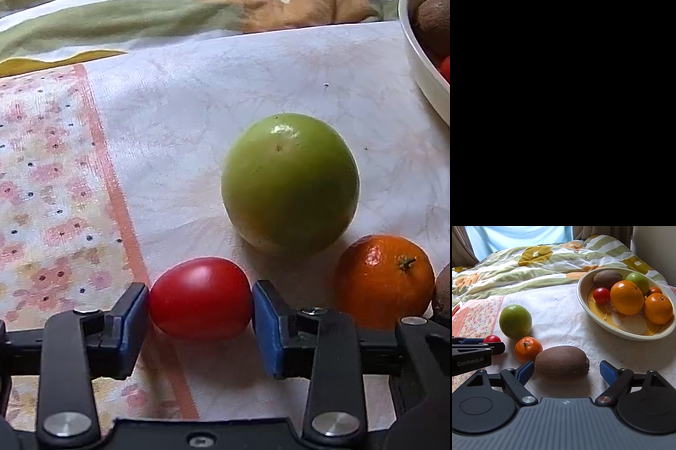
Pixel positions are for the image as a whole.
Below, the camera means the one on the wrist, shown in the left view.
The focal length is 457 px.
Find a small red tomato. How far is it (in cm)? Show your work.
Pixel: (200, 298)
Edges: (195, 258), (205, 340)
Span in the image = sqrt((205 - 195)^2 + (340 - 258)^2) = 83 px
Real span ≈ 2.7 cm
Depth = focal length * real span / span in the image = 457 * 2.7 / 83 = 14.9 cm
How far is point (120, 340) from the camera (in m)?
0.105
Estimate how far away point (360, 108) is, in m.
0.239
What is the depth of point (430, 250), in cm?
19.0
